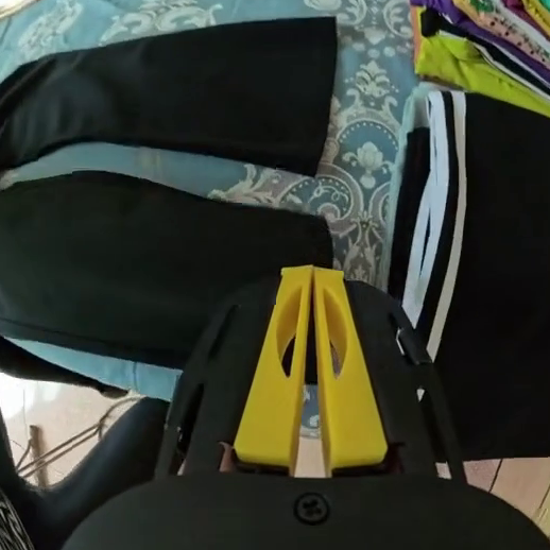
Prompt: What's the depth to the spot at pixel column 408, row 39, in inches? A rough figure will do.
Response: 13 inches

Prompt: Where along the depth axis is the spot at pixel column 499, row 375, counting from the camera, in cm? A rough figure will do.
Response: 19 centimeters

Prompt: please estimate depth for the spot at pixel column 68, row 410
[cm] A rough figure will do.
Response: 85 centimeters

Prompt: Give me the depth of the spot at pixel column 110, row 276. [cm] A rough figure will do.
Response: 32 centimeters

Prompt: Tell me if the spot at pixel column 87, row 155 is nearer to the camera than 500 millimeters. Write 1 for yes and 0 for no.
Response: 1

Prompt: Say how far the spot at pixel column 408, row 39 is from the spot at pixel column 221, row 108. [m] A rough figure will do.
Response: 0.29 meters

